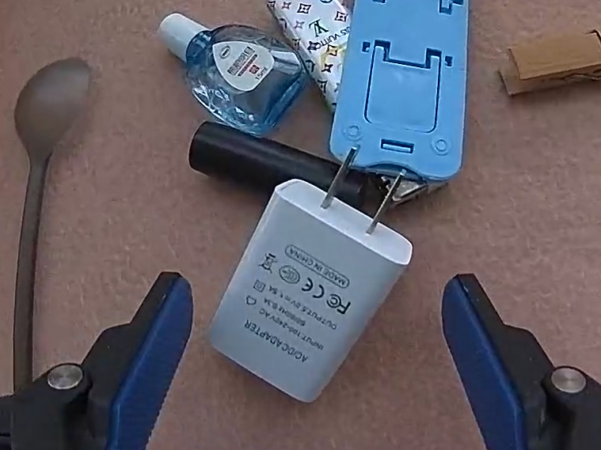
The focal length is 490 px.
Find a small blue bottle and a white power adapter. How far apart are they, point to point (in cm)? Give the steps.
Small blue bottle: pixel (244, 75), depth ≈ 14.3 cm
White power adapter: pixel (314, 271), depth ≈ 11.0 cm
Offset across the image ≈ 5.5 cm
Depth offset = 14.3 − 11.0 = 3.3 cm
Straight-line distance = √(offset across the image² + depth offset²) = √(5.5² + 3.3²) = 6.4 cm
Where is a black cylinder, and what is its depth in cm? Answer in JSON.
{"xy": [226, 153], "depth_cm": 14.0}
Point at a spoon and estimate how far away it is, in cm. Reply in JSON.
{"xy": [51, 100], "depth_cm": 17.1}
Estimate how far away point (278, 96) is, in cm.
14.4
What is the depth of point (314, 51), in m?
0.150
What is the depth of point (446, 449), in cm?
12.1
